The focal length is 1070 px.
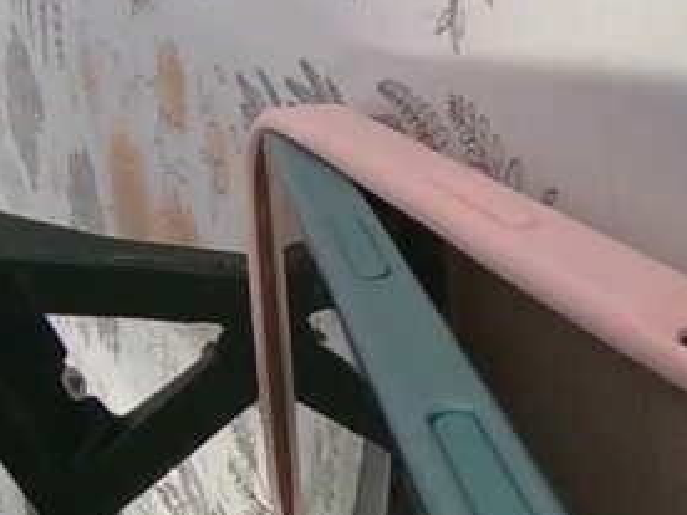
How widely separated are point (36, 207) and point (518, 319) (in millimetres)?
329

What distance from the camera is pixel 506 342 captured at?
11.4cm

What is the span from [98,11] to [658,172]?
0.20 m

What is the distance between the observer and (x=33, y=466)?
0.20 m

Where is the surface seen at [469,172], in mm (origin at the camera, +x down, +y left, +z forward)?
(-9, -14, 114)

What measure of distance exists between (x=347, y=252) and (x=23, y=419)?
10.9cm

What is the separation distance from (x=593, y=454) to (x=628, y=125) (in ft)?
0.11

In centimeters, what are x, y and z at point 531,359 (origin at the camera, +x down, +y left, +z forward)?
(1.1, -2.0, 11.1)

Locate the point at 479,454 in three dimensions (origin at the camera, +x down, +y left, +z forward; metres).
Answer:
(0.014, -0.010, 0.075)

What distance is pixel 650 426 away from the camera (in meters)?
0.10

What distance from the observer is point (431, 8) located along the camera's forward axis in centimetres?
12.6

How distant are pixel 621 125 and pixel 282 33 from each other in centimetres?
8.2

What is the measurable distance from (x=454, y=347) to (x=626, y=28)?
3.3cm

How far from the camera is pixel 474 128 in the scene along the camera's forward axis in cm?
12.1

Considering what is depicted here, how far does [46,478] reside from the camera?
19.9 cm

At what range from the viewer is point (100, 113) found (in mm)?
290

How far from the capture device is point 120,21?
256 mm

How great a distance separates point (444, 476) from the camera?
0.240 ft
